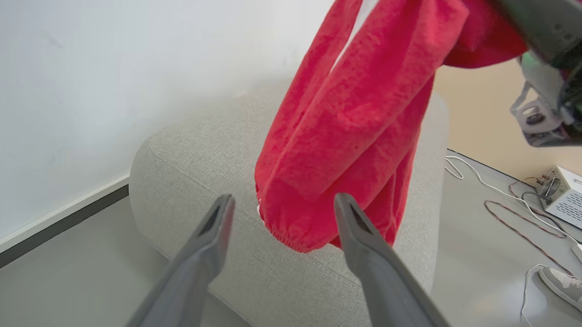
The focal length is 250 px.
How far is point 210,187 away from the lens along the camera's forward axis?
0.392 meters

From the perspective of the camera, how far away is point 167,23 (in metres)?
0.620

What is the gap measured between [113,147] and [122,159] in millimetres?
49

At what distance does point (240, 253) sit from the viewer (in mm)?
364

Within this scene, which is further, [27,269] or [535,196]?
[535,196]

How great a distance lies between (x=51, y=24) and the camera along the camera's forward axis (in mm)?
419

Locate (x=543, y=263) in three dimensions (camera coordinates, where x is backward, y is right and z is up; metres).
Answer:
(-0.961, 1.004, -0.395)

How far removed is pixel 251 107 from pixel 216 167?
0.694 feet

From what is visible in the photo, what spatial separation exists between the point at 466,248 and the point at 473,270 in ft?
0.353

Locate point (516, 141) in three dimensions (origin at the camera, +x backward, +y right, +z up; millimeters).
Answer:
(-1511, 1338, 129)

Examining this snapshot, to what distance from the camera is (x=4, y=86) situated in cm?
39.0

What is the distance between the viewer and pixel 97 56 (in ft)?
1.676

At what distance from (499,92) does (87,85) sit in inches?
75.69

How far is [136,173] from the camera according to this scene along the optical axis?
0.444 m

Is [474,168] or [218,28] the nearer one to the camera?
[218,28]

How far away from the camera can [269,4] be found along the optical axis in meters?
0.933

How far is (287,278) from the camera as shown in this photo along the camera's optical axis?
0.342 metres

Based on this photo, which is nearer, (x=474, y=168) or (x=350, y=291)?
(x=350, y=291)

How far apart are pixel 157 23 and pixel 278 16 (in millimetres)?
553

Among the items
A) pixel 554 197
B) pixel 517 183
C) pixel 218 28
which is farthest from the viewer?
pixel 517 183

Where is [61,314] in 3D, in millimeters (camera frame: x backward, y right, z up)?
(-443, -464, -305)

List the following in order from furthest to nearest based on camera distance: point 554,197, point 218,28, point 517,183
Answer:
point 517,183 → point 554,197 → point 218,28

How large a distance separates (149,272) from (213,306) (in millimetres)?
176
